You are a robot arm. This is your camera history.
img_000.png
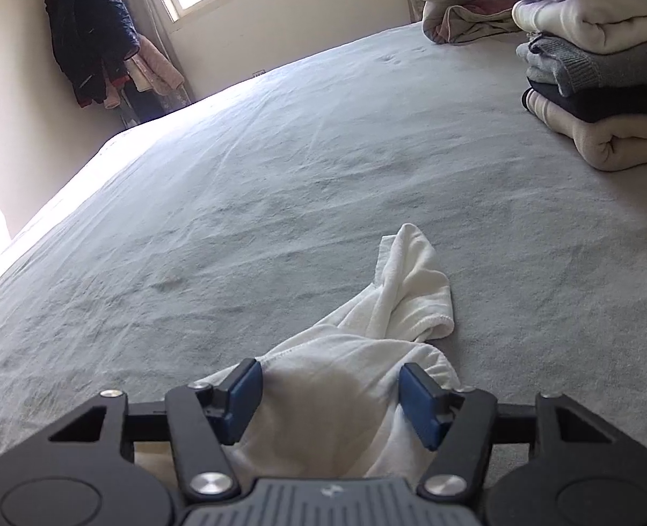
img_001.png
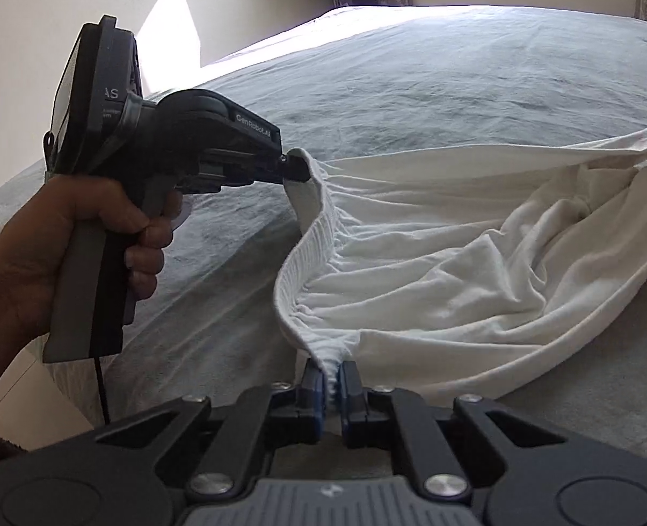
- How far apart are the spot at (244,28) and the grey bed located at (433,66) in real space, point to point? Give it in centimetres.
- 183 cm.
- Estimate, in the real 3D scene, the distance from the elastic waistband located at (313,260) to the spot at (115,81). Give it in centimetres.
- 15 cm.
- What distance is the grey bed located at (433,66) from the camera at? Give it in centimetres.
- 59 cm.
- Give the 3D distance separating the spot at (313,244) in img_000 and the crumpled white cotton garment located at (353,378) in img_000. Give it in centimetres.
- 21 cm.
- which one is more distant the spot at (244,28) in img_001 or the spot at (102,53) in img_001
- The spot at (244,28) in img_001.
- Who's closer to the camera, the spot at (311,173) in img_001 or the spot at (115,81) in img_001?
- The spot at (115,81) in img_001.
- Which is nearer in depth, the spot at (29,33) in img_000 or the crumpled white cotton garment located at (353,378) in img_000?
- The crumpled white cotton garment located at (353,378) in img_000.
